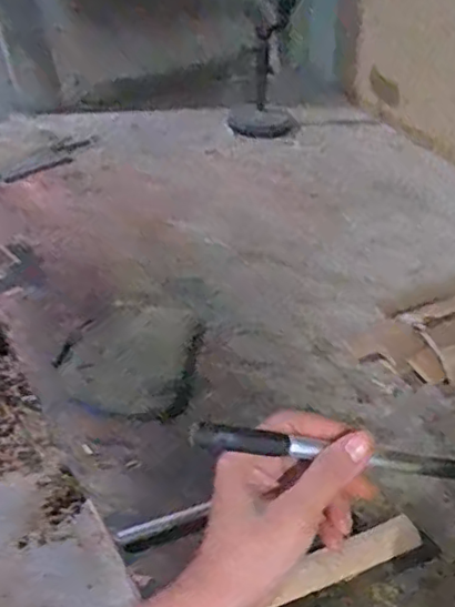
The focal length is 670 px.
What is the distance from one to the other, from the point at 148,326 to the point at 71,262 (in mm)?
208

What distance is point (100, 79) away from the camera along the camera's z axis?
1.352 m

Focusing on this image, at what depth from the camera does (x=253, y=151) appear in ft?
3.846

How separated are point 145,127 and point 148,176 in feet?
0.502

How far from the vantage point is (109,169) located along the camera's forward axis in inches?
45.15

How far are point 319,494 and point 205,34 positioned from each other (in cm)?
123.8

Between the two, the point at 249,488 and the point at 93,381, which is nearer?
the point at 249,488

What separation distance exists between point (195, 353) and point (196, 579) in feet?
1.282

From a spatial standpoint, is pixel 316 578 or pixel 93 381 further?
pixel 93 381

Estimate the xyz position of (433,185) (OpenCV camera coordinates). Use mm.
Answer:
(320, -177, 1056)

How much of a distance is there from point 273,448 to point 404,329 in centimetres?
40.9

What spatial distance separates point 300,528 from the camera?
35.5cm

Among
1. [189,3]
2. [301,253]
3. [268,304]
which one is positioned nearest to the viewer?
[268,304]

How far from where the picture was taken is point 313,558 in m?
0.509

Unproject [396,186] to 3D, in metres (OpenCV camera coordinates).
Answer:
(0.262, -0.173, 1.055)

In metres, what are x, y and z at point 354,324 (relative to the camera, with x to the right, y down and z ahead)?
(0.150, 0.026, 0.783)

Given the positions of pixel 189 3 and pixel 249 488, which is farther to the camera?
pixel 189 3

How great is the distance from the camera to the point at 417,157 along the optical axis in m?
1.125

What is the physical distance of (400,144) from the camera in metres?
1.150

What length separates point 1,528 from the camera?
119.7cm

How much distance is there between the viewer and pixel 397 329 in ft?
2.457

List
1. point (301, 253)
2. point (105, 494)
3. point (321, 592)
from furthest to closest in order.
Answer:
point (301, 253)
point (105, 494)
point (321, 592)

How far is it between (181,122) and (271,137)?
0.525ft
